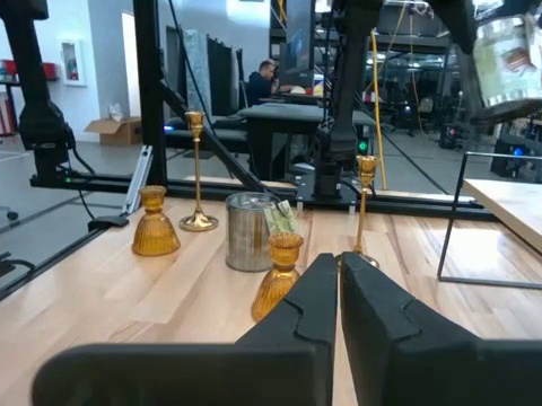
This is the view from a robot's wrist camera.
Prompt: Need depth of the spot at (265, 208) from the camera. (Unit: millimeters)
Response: 481 mm

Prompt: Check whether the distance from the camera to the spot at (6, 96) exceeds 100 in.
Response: yes

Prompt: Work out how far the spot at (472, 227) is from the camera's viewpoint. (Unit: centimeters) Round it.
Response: 69 cm

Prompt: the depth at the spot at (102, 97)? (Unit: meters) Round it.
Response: 5.30 m

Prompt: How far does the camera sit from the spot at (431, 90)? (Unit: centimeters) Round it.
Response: 510 cm

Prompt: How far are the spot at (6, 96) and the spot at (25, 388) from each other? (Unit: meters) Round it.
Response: 5.62 m

